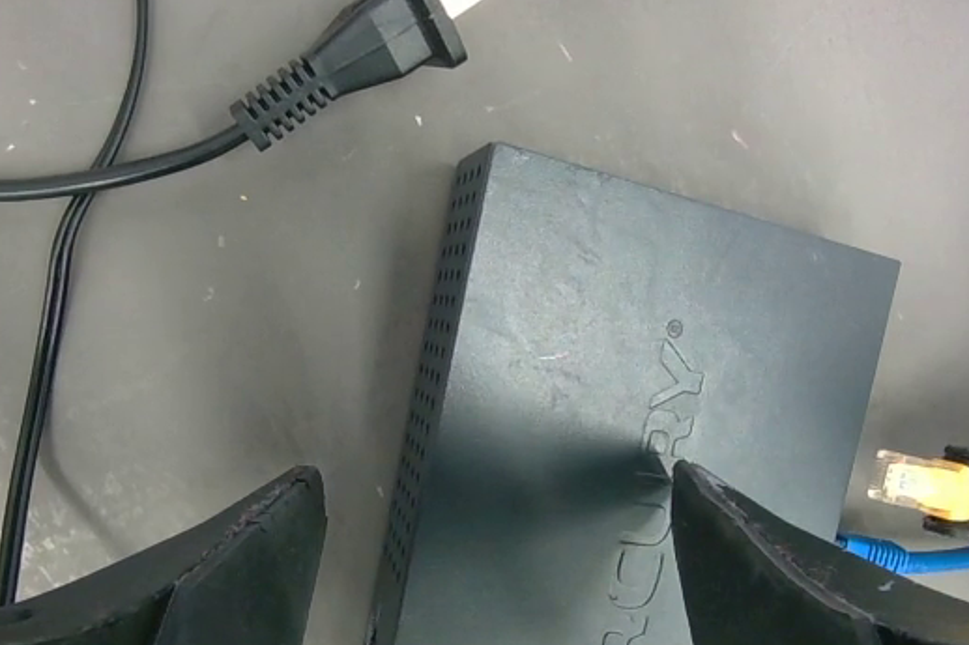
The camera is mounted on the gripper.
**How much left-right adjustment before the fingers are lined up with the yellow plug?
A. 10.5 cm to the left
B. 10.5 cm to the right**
B.

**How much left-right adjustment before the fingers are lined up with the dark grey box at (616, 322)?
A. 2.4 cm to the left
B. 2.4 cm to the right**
B.

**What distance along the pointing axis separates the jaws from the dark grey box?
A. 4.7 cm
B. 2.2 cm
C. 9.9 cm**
B.

